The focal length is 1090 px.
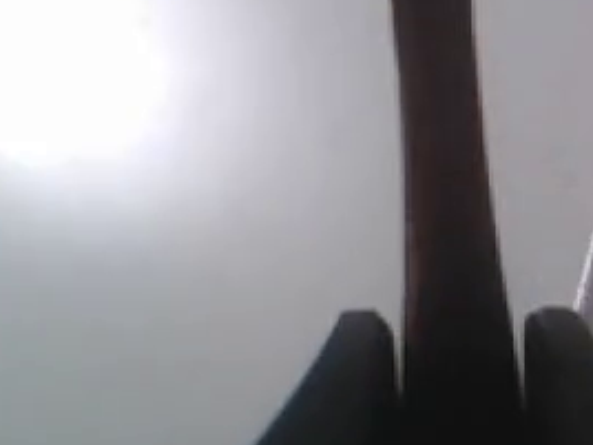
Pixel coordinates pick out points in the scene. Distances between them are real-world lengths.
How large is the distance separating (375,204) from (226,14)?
188mm

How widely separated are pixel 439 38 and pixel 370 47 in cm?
47.1

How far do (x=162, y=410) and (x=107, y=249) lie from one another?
120 mm

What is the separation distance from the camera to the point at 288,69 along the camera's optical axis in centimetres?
61.0

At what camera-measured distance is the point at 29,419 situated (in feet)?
2.279

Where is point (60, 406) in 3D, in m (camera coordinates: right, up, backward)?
(-0.136, -0.106, -0.677)

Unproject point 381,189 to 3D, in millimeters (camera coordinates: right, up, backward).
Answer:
(42, 16, -539)

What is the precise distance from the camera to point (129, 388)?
0.637 metres

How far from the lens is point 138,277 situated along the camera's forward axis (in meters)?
0.657

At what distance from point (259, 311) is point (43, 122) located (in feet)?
0.902

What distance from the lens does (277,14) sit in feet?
2.066

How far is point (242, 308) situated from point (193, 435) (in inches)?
2.70

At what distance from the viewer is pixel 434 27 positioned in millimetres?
105

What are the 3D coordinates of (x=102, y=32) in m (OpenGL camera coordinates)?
(-0.130, 0.129, -0.753)

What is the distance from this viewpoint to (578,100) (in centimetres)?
46.8

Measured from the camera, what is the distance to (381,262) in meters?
0.527

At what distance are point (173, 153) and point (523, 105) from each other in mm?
249

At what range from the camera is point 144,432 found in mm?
618
